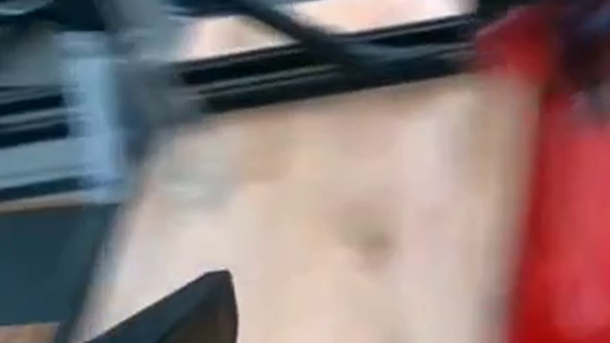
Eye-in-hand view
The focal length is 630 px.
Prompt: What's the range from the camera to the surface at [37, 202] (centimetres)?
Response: 63.6

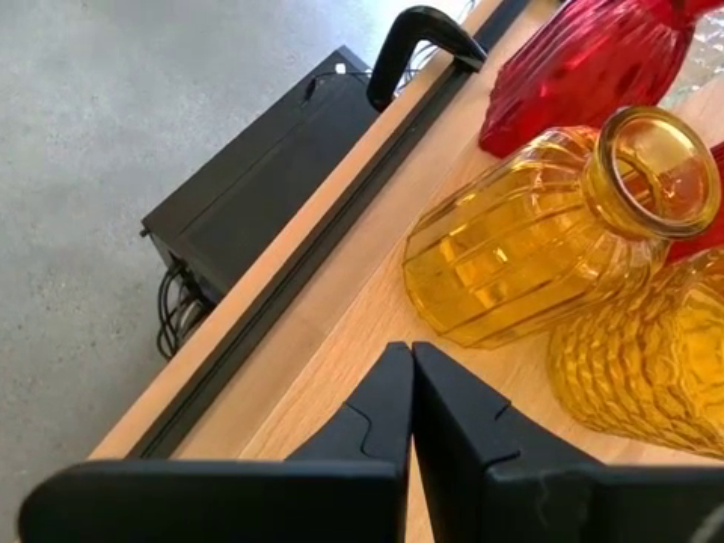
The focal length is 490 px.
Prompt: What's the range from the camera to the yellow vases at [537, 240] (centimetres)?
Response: 14.1

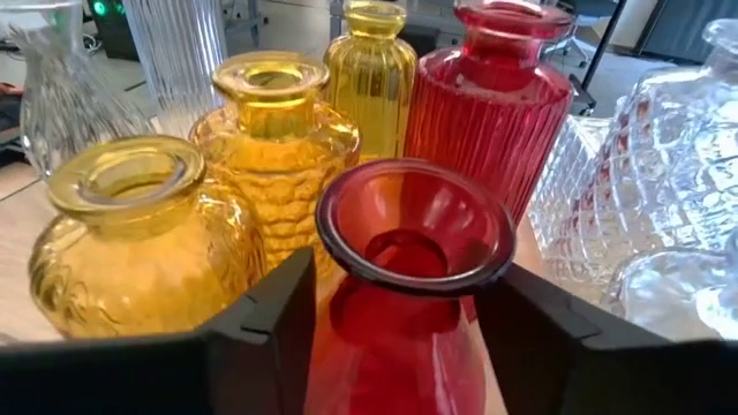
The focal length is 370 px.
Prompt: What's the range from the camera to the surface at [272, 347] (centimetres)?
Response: 5.9

